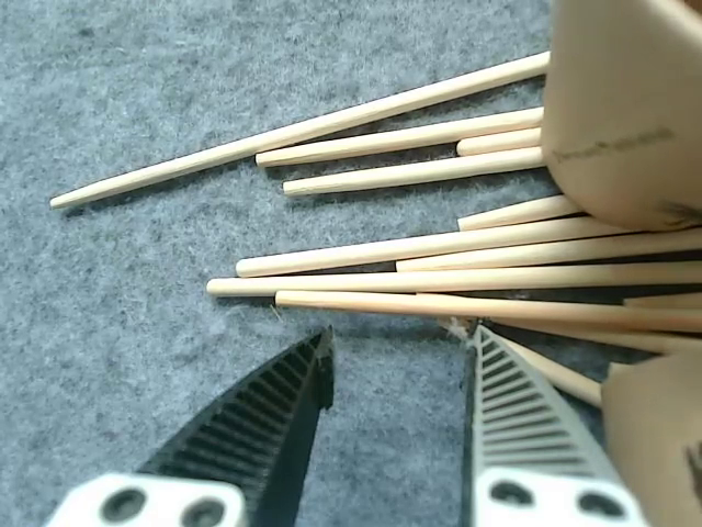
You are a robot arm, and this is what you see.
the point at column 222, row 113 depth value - 6.4 inches
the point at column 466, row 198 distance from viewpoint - 5.5 inches
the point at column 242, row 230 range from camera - 6.1 inches
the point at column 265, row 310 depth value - 5.9 inches
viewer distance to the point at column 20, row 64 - 7.4 inches
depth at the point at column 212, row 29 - 6.7 inches
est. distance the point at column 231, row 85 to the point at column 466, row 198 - 3.4 inches
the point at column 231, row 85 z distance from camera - 6.5 inches
